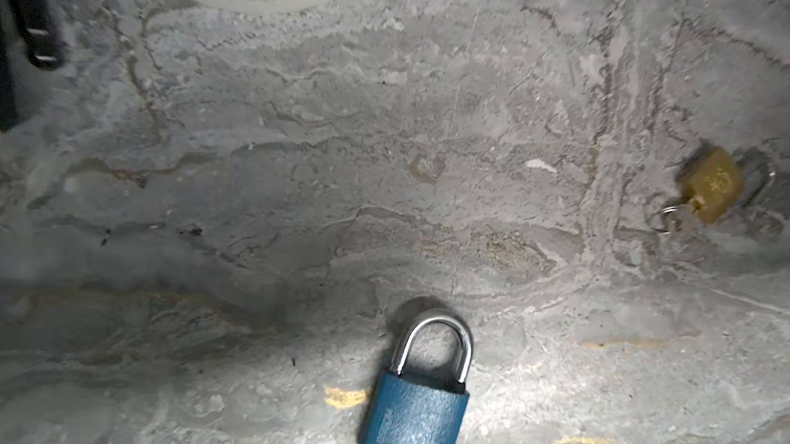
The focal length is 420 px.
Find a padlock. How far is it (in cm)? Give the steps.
Location: (418, 410)
Edge pixels: (378, 380), (465, 406)
Apparent size = √((465 − 378)² + (406 − 380)²) = 91 px
Actual size ≈ 3.6 cm
Distance = focal length × actual size / apparent size = 420 × 3.6 / 91 = 16.6 cm
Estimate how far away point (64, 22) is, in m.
0.14
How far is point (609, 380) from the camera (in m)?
0.20
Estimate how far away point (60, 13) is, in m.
0.14
